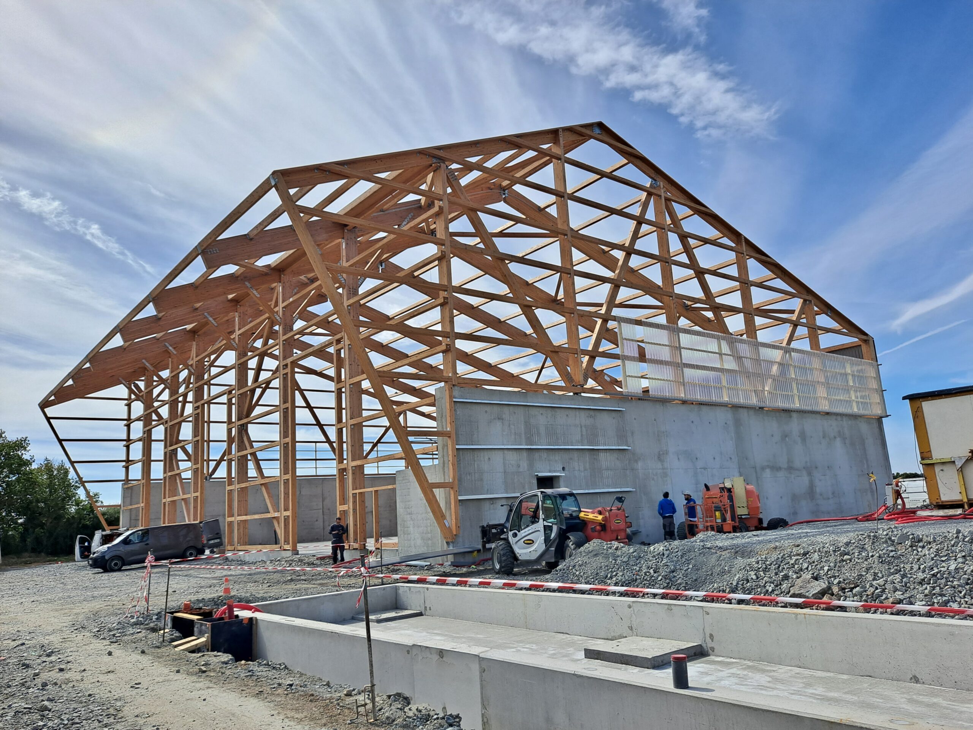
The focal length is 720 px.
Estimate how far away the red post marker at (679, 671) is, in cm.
515.6
